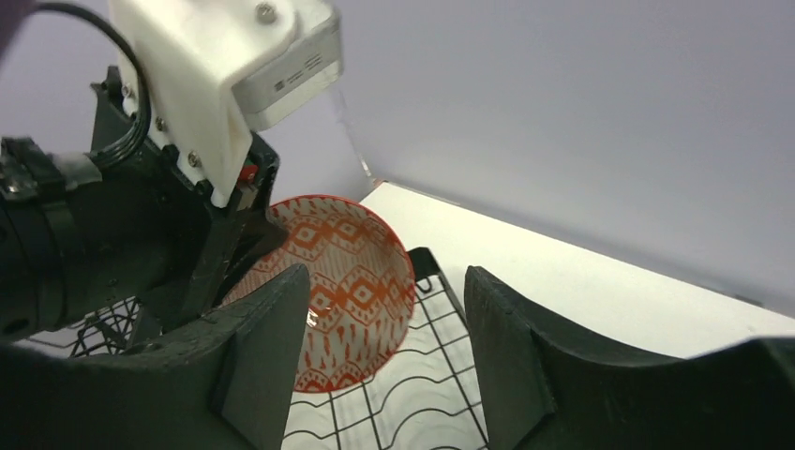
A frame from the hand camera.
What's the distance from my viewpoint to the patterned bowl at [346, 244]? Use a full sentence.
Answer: The distance from the camera to the patterned bowl at [346, 244] comes out to 27.7 cm.
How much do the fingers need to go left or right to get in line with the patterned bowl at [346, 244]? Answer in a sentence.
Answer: To line the gripper up with the patterned bowl at [346, 244], it needs to move 2.9 cm left.
